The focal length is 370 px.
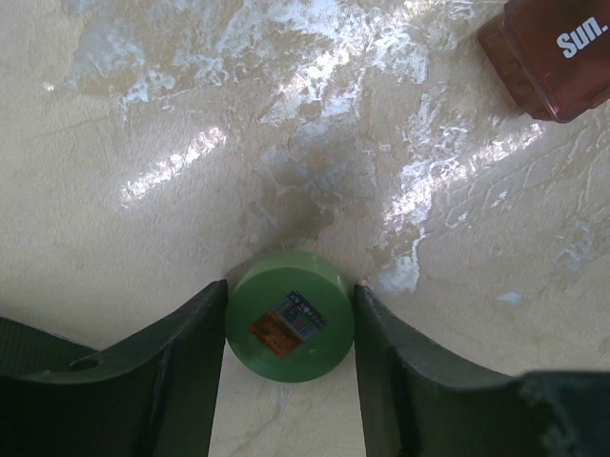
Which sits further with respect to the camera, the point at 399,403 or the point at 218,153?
the point at 218,153

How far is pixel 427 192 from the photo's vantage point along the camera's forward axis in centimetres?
14.0

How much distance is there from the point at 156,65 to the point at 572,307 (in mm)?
187

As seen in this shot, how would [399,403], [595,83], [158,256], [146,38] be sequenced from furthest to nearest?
[158,256] → [146,38] → [595,83] → [399,403]

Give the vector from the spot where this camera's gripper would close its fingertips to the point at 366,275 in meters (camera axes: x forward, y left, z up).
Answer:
(0.002, -0.031, 0.007)

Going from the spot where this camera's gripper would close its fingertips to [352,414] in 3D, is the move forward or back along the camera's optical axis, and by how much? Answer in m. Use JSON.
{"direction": "forward", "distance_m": 0.021}

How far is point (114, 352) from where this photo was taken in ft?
0.262

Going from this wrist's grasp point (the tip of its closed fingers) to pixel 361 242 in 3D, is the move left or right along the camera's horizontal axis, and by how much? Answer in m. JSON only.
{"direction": "right", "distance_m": 0.028}

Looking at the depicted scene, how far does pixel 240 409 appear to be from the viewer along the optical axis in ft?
0.557

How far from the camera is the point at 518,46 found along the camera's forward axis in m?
0.105

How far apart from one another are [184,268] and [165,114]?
0.197 ft

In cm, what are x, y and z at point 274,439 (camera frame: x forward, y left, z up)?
(17.4, 1.7, -9.8)

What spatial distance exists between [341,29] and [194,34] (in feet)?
0.167

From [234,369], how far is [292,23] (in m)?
0.141

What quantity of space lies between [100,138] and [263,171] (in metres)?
0.063

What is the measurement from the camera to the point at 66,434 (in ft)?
0.170

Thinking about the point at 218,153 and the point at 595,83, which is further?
the point at 218,153

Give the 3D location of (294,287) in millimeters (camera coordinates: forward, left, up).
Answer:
(133, 6, -20)

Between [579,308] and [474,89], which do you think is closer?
[474,89]

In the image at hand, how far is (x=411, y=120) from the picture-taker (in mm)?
133

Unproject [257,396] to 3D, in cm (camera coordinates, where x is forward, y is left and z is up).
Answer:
(16.8, 2.4, -7.5)

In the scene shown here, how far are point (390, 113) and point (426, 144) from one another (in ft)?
0.057

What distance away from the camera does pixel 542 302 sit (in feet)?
0.495

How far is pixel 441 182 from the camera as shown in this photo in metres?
0.139

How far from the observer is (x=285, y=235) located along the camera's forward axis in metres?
0.147

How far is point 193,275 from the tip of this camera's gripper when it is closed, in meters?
0.041

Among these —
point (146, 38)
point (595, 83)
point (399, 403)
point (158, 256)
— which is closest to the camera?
point (399, 403)
